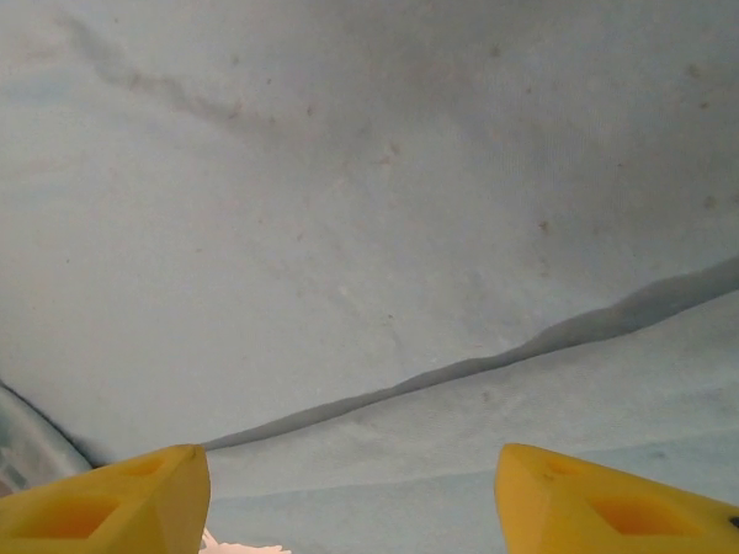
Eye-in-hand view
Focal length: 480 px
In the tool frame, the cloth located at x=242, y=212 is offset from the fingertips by 4 centimetres left, 2 centimetres up and 11 centimetres forward.
